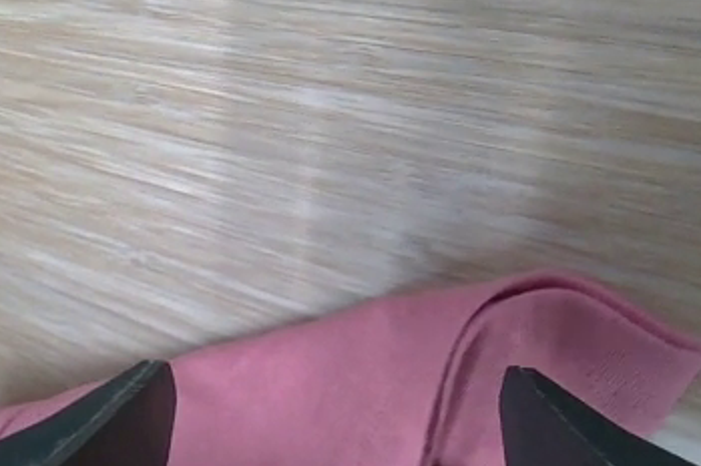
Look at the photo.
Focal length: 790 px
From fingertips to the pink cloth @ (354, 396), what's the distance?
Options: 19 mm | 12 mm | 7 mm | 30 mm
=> 30 mm
